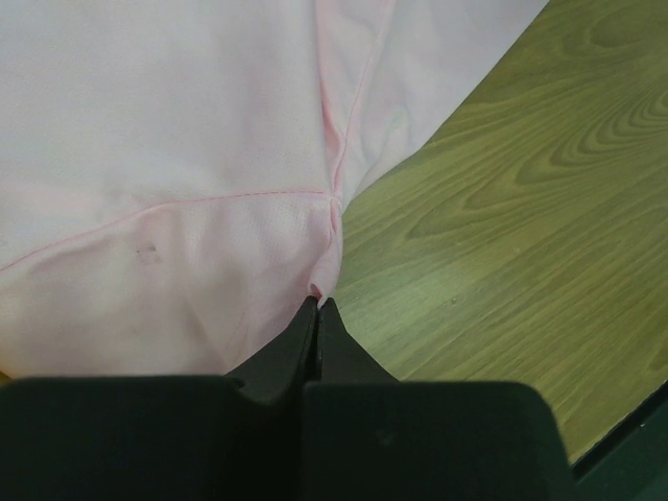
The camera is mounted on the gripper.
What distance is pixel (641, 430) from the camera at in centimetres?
29.1

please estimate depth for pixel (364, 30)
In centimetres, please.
23.2

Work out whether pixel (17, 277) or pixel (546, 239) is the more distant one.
pixel (546, 239)

